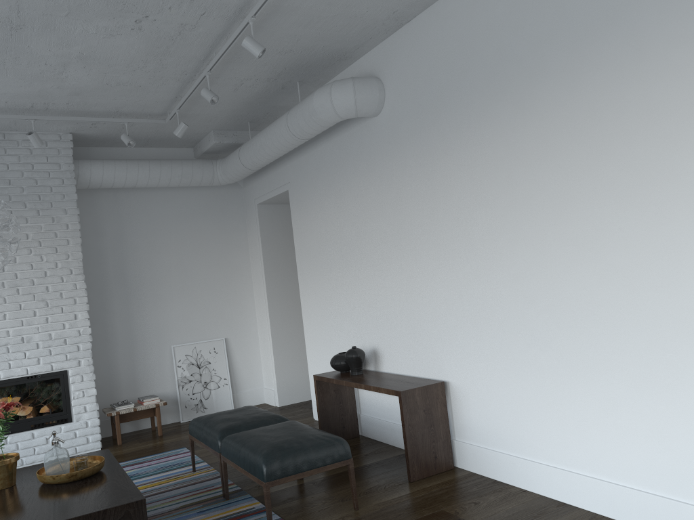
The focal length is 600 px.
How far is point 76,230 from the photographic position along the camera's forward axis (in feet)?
19.9

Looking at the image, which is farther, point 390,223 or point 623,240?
point 390,223

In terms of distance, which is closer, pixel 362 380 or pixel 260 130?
pixel 362 380

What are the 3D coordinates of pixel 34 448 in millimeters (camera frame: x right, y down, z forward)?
(-2977, 1801, 5734)

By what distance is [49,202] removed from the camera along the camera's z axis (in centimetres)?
597

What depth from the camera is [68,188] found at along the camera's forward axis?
19.9ft

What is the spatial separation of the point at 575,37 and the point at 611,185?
0.81 meters

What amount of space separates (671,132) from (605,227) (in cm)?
56

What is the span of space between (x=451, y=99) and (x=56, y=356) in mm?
4480

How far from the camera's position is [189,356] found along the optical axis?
23.2 feet

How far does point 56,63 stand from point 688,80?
4.08m

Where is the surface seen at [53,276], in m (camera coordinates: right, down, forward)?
(-2.90, 0.16, 5.94)

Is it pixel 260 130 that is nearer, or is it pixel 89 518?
pixel 89 518

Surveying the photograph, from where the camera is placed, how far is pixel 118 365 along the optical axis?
22.0 ft

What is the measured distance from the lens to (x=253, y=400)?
7420 mm

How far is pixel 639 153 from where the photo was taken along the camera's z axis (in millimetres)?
2888

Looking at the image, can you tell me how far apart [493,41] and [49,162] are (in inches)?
178

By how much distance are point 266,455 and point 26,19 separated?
3025 millimetres

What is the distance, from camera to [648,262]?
289 centimetres

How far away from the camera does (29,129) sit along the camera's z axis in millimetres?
5875

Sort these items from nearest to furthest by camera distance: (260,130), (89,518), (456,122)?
(89,518), (456,122), (260,130)

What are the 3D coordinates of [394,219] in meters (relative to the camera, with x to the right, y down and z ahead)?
(0.38, -0.32, 4.72)

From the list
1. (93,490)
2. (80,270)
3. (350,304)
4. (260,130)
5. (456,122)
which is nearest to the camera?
(93,490)
